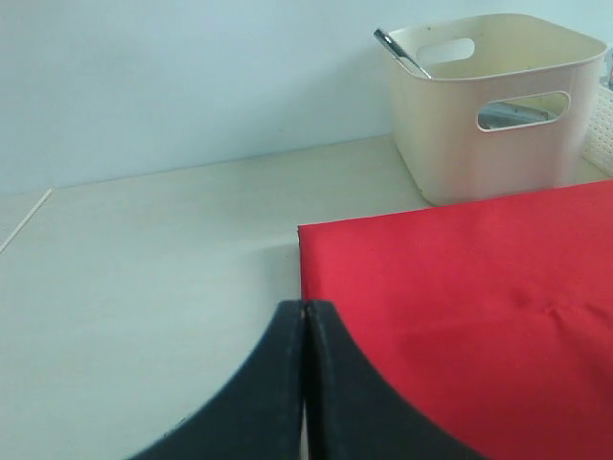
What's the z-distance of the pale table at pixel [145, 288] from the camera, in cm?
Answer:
47.2 centimeters
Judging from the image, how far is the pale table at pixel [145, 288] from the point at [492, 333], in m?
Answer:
0.322 meters
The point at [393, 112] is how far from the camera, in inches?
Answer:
24.9 inches
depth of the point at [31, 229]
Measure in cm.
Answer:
62.2 centimeters
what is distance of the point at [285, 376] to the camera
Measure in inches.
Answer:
3.2 inches
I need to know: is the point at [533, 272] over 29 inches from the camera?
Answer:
nope
